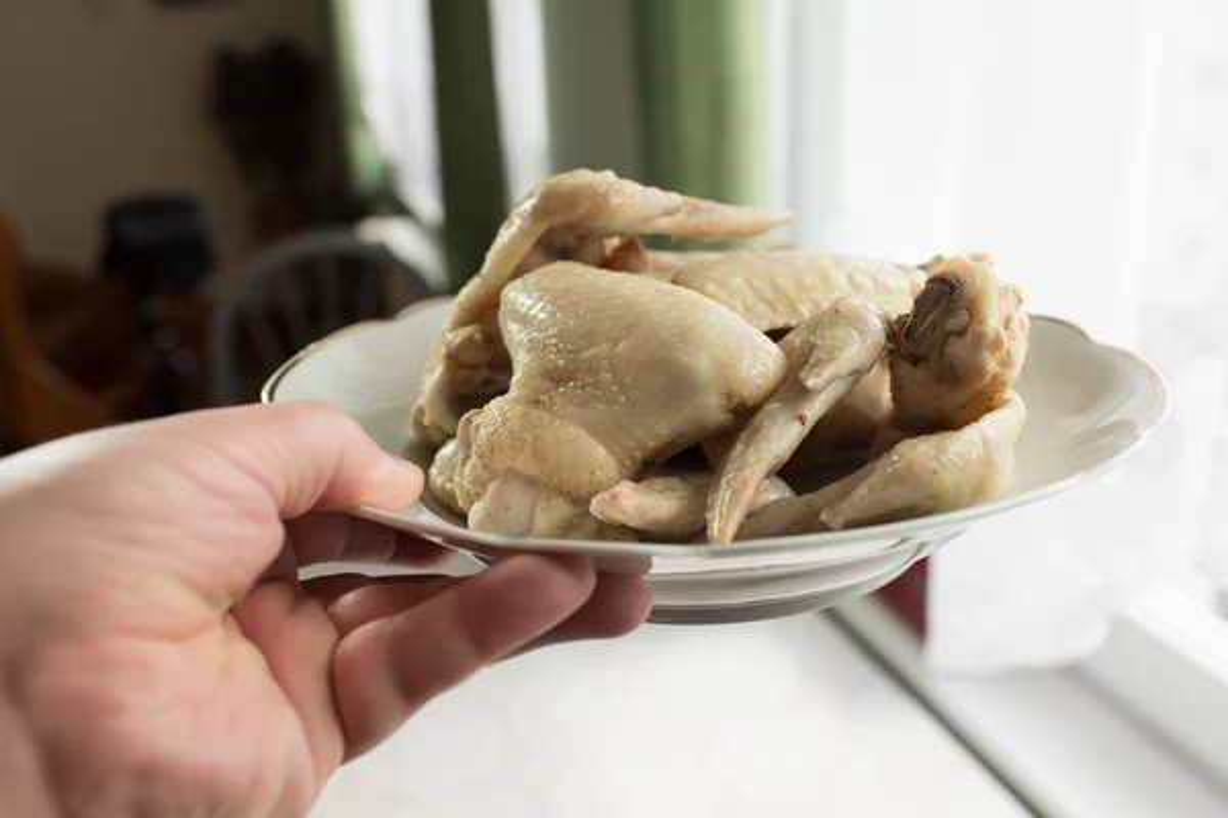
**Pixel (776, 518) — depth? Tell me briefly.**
Pixel (776, 518) lies at roughly 43.3 centimeters from the camera.

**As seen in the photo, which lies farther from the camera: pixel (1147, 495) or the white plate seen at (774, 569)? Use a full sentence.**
For pixel (1147, 495) versus the white plate seen at (774, 569), the deeper object is pixel (1147, 495).

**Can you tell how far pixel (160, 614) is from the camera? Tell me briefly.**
The camera depth at pixel (160, 614) is 46.9 centimeters.

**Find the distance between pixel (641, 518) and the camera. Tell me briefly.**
Pixel (641, 518) is at a depth of 42.9 centimeters.

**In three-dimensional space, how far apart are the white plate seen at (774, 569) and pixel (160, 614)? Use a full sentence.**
Taking depth into account, the white plate seen at (774, 569) and pixel (160, 614) are 15.5 centimeters apart.

